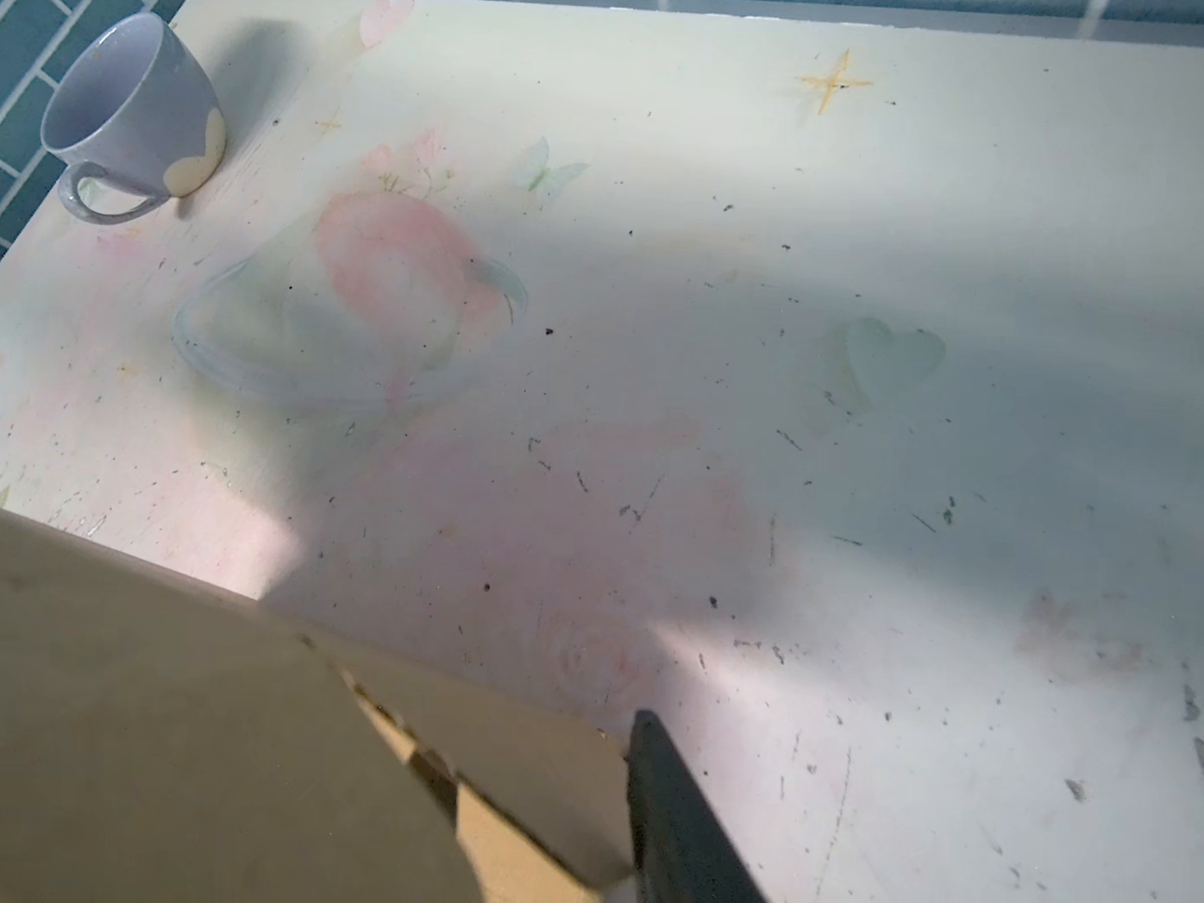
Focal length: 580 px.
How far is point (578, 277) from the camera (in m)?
0.30
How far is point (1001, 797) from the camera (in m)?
0.17
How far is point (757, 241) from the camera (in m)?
0.27
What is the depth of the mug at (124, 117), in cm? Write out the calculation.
Physical span ≈ 12.6 cm
Endpoints: (91, 43), (163, 201)
Span in pixels = √((163 - 91)² + (201 - 43)²) = 174 px
Distance = focal length · physical span / span in pixels = 580 · 12.6 / 174 = 42.0 cm
